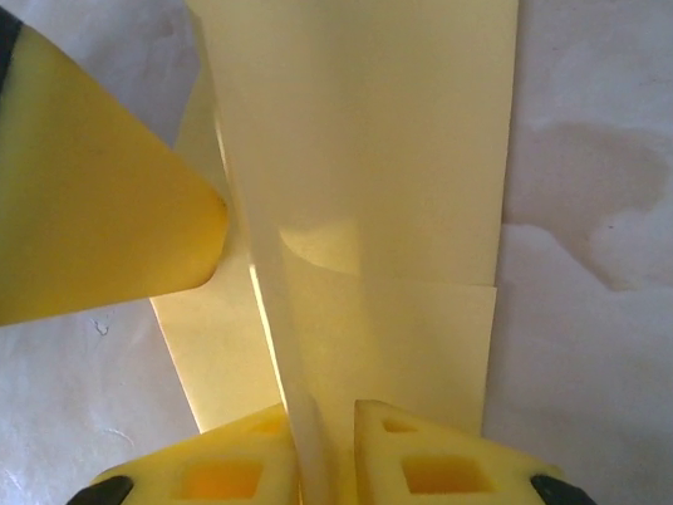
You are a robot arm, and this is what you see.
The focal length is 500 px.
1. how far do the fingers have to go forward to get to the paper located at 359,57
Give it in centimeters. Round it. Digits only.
6
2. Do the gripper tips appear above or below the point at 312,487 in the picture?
above
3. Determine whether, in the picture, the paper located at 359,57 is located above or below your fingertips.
above
